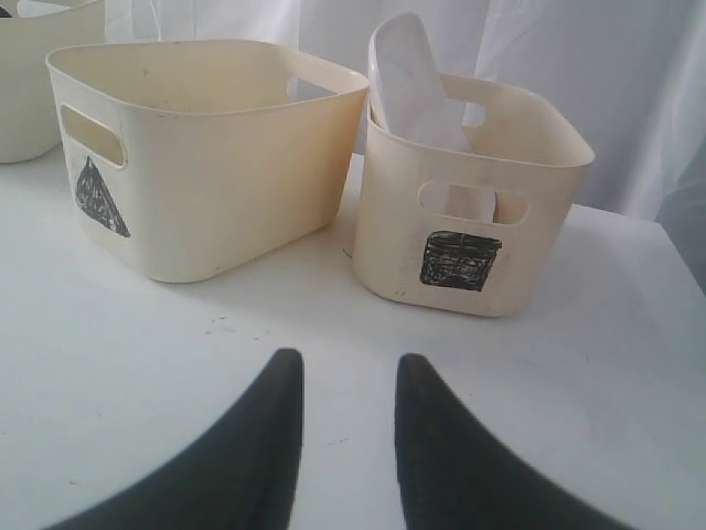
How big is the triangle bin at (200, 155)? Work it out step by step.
True size ~ 23.9 cm
Edges: (66, 165), (351, 156)
Size in pixels = sqrt((351 - 66)**2 + (165 - 156)**2) = 285 px
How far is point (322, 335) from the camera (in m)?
0.410
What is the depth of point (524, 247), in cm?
40.8
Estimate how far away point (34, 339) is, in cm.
37.2
